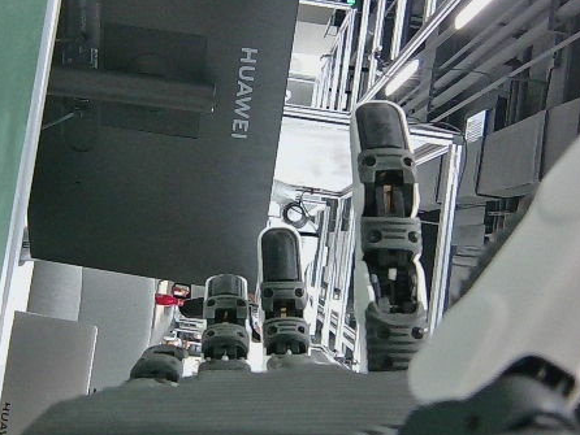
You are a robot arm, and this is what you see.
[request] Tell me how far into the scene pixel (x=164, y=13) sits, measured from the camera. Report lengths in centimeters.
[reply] Approx. 67.7 cm.
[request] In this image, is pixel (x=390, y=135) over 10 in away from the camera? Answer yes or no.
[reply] No.
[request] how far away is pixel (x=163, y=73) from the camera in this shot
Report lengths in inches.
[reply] Approx. 27.4 in.
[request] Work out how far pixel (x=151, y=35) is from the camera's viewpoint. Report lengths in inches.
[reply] Approx. 27.0 in.
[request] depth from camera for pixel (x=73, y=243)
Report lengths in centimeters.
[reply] Approx. 77.8 cm.
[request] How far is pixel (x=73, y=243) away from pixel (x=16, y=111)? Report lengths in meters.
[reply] Approx. 0.566 m.
